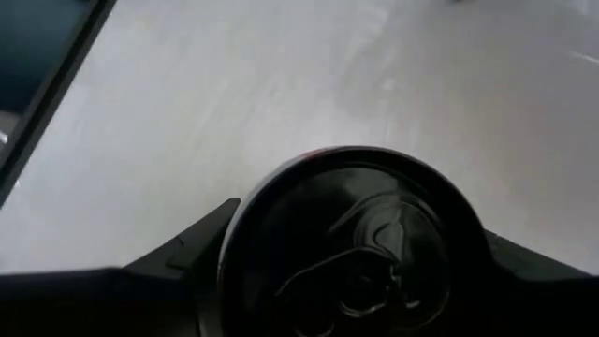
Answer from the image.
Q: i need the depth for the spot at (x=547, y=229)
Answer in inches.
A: Its depth is about 10.8 inches.
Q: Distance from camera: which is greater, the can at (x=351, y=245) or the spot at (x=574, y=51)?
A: The spot at (x=574, y=51) is farther.
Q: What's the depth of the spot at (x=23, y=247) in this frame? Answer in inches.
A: Roughly 8.3 inches.
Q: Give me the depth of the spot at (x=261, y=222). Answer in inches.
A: Roughly 3.0 inches from the viewpoint.
